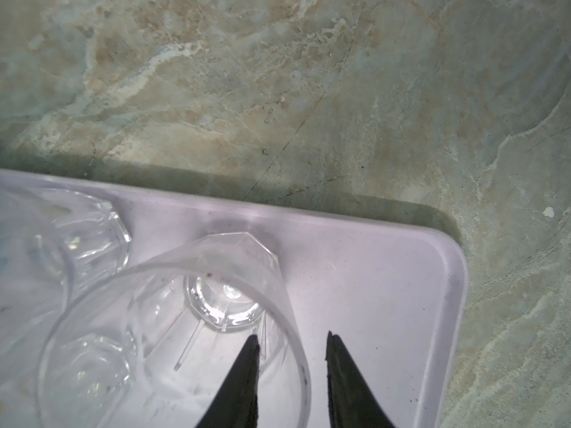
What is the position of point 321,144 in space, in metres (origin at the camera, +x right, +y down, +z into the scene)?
(0.024, -0.043, 0.158)

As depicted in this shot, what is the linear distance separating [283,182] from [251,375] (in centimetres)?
10.8

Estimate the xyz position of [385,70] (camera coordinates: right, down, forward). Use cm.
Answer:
(6.5, -8.7, 15.3)

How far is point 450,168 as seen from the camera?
162mm

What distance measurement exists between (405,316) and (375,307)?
0.90 inches

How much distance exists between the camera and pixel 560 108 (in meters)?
0.159

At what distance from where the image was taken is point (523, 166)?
163 millimetres

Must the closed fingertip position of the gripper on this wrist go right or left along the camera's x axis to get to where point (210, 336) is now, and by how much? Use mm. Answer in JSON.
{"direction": "left", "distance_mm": 51}

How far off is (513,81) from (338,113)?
120 mm

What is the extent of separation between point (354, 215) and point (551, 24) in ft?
0.574

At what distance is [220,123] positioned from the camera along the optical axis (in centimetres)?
15.4

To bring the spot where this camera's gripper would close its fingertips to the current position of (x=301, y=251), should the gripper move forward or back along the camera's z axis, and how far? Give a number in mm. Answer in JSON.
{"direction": "forward", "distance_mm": 68}

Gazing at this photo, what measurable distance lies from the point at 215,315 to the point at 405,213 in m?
0.145

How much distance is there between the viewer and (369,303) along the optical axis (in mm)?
169

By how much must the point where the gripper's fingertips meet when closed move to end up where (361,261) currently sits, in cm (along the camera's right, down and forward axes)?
(5.1, -1.8, 7.0)

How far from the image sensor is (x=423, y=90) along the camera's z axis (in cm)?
15.5

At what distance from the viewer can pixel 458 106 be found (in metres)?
0.157

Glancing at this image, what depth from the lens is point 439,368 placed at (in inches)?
6.77

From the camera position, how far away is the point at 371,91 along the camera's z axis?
15.4cm

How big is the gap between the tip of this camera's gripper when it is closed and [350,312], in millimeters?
89

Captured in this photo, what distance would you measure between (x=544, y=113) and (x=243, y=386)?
0.776 feet

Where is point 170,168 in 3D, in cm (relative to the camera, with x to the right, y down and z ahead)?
(-7.4, -2.7, 15.7)
